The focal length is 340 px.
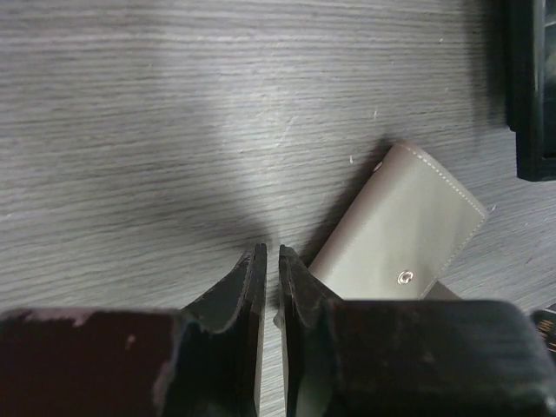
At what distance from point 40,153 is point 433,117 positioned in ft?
0.55

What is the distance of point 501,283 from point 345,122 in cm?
21.1

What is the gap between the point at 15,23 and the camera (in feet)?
0.30

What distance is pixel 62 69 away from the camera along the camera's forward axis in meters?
0.10

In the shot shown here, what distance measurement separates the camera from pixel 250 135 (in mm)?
132

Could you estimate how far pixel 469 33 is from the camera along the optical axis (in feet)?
0.52

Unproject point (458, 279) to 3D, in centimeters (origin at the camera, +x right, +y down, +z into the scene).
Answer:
(12.5, 4.8, 23.7)

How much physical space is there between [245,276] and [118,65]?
77mm

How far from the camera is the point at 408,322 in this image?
0.03 metres

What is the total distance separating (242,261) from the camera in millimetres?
121

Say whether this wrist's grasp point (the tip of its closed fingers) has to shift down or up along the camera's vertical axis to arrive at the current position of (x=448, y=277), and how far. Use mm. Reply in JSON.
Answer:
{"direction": "down", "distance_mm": 27}

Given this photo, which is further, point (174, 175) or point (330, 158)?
point (330, 158)

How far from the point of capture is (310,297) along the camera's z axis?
8.7 centimetres

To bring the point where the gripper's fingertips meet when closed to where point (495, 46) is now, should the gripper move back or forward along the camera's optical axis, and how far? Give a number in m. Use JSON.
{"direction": "forward", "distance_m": 0.019}

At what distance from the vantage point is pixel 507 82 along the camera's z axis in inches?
6.87

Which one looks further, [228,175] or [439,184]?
[439,184]

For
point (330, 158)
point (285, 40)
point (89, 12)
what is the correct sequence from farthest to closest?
point (330, 158) → point (285, 40) → point (89, 12)

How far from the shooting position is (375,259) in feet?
0.54

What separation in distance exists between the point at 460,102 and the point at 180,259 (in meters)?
0.16

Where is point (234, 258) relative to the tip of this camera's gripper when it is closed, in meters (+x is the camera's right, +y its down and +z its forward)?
(-0.016, 0.003, 0.002)

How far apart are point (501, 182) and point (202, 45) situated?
0.20 meters

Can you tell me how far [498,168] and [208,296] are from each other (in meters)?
0.20

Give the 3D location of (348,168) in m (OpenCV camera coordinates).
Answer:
(0.032, -0.020, 0.159)

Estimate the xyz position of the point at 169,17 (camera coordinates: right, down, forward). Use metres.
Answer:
(-0.034, -0.061, 0.106)

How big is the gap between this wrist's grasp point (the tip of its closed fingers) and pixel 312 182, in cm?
3.6

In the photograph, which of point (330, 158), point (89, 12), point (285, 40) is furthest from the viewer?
point (330, 158)

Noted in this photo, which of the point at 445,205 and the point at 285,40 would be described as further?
the point at 445,205
